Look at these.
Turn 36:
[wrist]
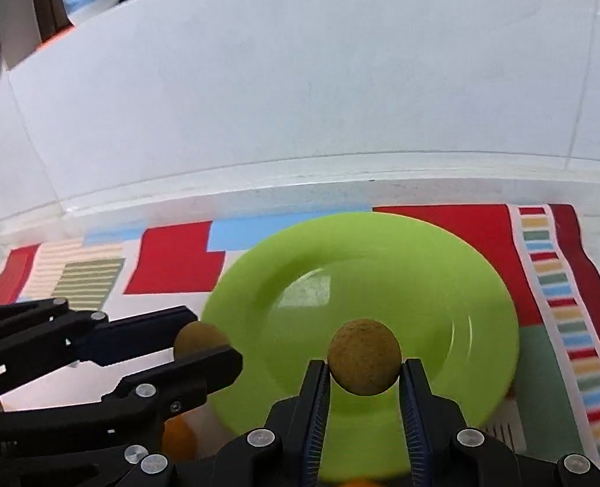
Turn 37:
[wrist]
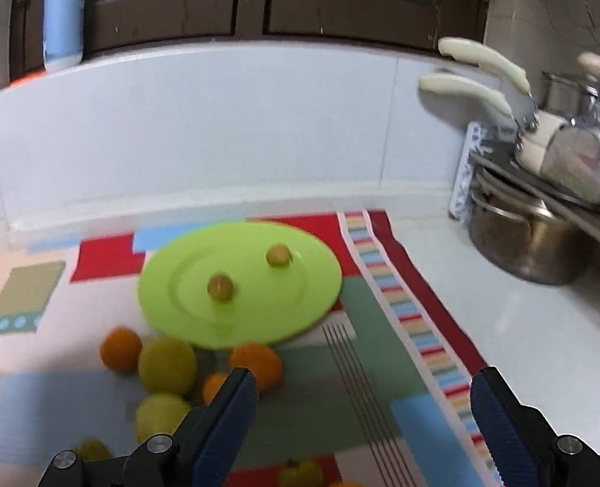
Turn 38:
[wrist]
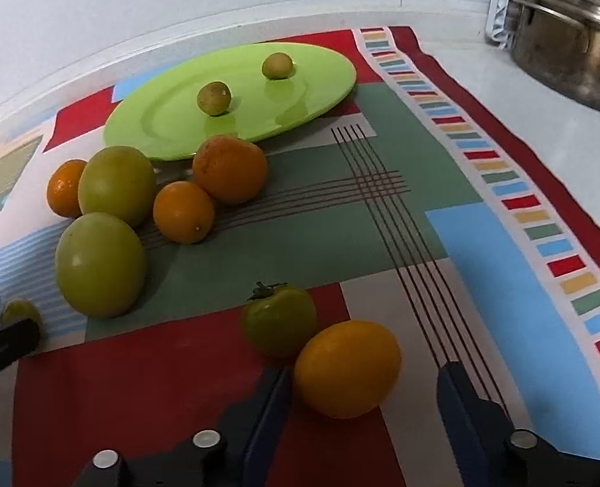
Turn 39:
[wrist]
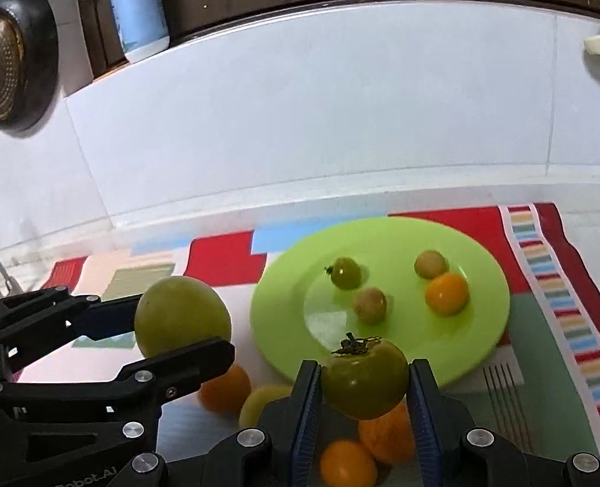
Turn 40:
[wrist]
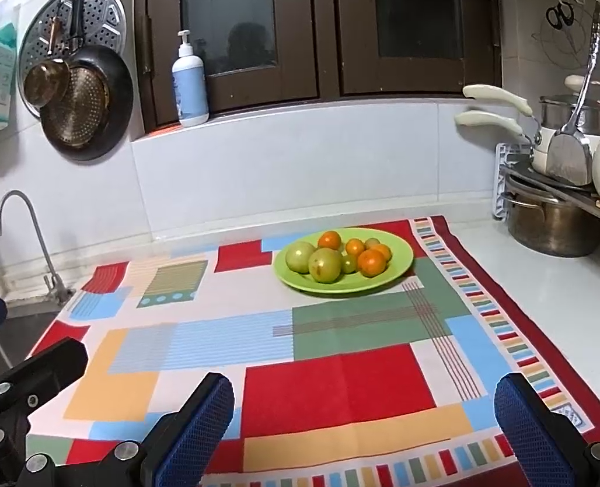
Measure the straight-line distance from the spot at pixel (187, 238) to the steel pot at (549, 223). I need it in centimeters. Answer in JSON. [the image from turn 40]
{"result_cm": 67.0}
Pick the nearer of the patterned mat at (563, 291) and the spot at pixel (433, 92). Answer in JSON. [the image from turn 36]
{"result": "patterned mat at (563, 291)"}
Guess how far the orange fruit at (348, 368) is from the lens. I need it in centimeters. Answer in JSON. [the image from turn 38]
{"result_cm": 10.8}
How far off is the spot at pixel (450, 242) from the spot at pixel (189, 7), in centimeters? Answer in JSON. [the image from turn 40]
{"result_cm": 70.0}
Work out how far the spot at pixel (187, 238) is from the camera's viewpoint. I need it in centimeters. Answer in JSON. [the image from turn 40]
{"result_cm": 69.6}
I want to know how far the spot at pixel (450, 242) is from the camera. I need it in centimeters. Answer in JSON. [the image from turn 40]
{"result_cm": 60.0}
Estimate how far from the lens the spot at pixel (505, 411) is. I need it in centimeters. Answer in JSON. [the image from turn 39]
{"result_cm": 19.1}
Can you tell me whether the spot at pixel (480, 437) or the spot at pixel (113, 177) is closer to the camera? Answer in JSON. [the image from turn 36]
{"result": "spot at pixel (480, 437)"}
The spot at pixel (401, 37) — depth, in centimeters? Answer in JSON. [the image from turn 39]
{"result_cm": 30.5}
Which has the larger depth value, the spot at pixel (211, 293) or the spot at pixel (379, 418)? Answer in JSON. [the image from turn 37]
{"result": "spot at pixel (211, 293)"}
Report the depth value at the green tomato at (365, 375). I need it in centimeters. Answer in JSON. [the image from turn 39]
{"result_cm": 10.1}
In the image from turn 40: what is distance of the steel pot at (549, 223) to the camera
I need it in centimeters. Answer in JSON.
{"result_cm": 49.7}
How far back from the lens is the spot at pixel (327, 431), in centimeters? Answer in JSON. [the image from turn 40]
{"result_cm": 29.2}
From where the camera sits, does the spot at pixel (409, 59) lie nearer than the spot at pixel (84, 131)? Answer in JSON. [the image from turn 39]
{"result": true}
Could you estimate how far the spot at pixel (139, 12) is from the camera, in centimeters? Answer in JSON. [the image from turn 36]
{"result_cm": 24.5}
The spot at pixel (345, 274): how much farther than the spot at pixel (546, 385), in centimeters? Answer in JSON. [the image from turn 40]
{"result_cm": 26.6}
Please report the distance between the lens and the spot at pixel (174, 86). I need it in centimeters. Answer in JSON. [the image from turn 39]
{"result_cm": 36.5}
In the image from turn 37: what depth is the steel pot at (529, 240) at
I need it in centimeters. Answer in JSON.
{"result_cm": 38.3}
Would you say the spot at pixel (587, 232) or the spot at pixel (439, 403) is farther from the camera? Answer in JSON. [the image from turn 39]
{"result": "spot at pixel (587, 232)"}
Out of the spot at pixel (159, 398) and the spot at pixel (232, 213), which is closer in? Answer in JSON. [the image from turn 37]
{"result": "spot at pixel (159, 398)"}
